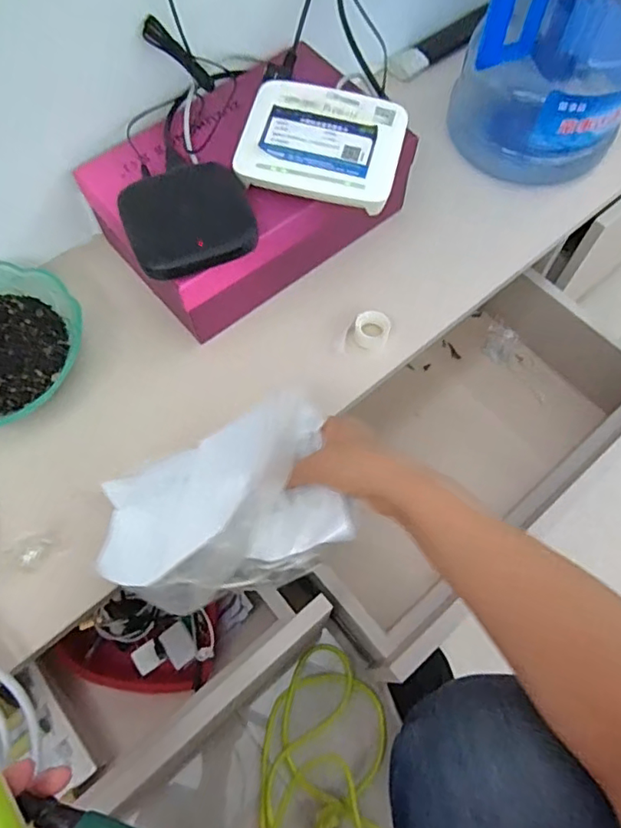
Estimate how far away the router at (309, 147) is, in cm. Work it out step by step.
Edges: (243, 128), (398, 165)
Physical size ≈ 15.3 cm
Apparent size = √((398 - 243)² + (165 - 128)²) = 159 px
Focal length ≈ 550 px
Depth = focal length · physical size / apparent size = 550 · 15.3 / 159 = 52.9 cm
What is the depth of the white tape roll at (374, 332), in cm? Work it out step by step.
Edges: (371, 310), (371, 349)
Physical size ≈ 4.1 cm
Apparent size = 349 - 310 = 39 px
Depth = focal length · physical size / apparent size = 550 · 4.1 / 39 = 57.8 cm
